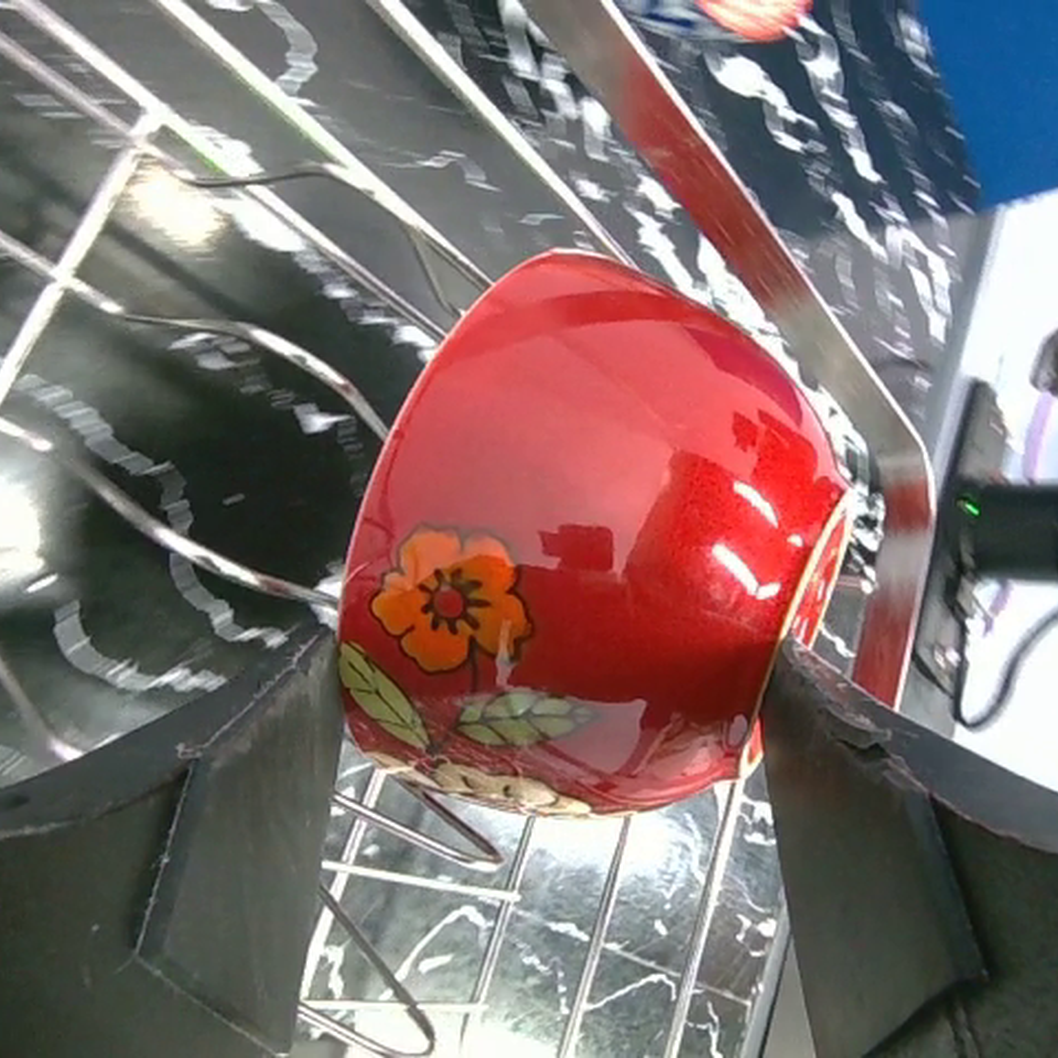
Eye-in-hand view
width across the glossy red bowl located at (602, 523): 69 millimetres
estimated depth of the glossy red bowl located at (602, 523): 127 millimetres
